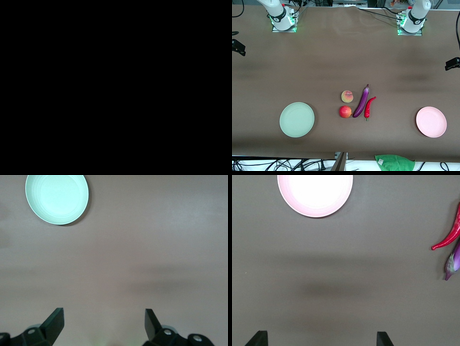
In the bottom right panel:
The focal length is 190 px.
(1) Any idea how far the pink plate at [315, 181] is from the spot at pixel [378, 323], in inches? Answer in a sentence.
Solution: The real-world distance between the pink plate at [315, 181] and the spot at pixel [378, 323] is approximately 18.5 inches.
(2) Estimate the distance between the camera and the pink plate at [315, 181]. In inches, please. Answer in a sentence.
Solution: Along the camera's viewing axis, the pink plate at [315, 181] is 19.6 inches out.
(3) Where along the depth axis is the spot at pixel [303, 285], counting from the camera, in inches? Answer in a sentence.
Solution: In this image, the depth of the spot at pixel [303, 285] is roughly 22.1 inches.
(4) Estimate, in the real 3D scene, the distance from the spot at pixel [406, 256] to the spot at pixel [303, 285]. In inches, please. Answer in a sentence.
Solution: The direct distance between the spot at pixel [406, 256] and the spot at pixel [303, 285] works out to 12.6 inches.
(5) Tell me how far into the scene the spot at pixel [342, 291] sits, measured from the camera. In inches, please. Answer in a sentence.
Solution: The distance from the camera to the spot at pixel [342, 291] is 22.6 inches.
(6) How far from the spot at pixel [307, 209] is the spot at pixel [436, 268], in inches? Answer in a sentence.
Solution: Measured point to point, the spot at pixel [436, 268] and the spot at pixel [307, 209] are 16.6 inches apart.
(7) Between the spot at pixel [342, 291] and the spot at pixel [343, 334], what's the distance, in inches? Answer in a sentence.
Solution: The distance from the spot at pixel [342, 291] to the spot at pixel [343, 334] is 6.0 inches.
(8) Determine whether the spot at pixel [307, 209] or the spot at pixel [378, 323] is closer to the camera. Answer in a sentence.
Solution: Comparing how far the spot at pixel [307, 209] and the spot at pixel [378, 323] are from the camera, the nearer is the spot at pixel [307, 209].
